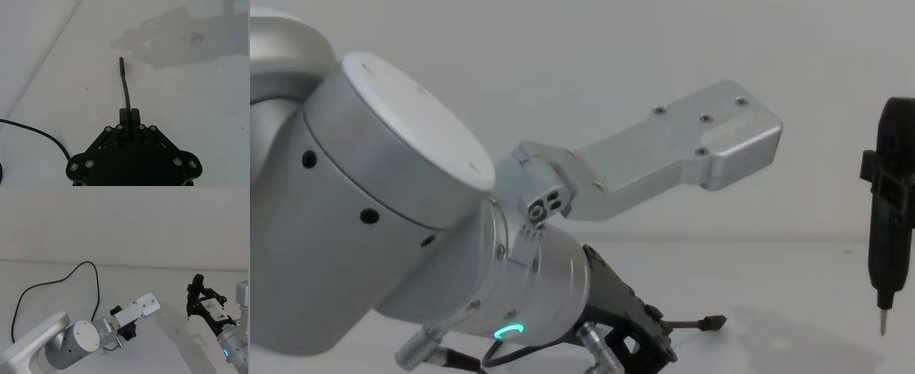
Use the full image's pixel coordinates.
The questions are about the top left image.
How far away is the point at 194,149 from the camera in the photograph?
150mm

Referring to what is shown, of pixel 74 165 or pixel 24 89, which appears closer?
pixel 74 165

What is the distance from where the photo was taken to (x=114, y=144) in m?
0.132

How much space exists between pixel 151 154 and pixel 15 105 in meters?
0.366

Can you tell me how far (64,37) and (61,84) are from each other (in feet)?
0.400

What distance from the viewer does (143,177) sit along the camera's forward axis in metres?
0.093

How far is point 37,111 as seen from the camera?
0.291m

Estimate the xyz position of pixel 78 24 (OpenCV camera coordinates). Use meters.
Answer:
(-0.100, -0.152, 0.334)

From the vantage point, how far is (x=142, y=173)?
95 millimetres

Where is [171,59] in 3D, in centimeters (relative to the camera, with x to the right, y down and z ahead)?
(6.0, -4.3, 19.4)

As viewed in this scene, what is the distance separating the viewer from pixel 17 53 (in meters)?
0.324

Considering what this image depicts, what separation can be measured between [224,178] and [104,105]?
0.164 m

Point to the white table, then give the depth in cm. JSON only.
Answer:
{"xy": [201, 116], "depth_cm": 15.7}

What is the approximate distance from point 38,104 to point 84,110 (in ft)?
0.383

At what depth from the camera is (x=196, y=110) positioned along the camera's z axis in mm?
161

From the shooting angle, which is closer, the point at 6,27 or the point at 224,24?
the point at 224,24

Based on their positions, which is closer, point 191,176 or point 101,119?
point 191,176

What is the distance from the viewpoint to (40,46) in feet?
1.165
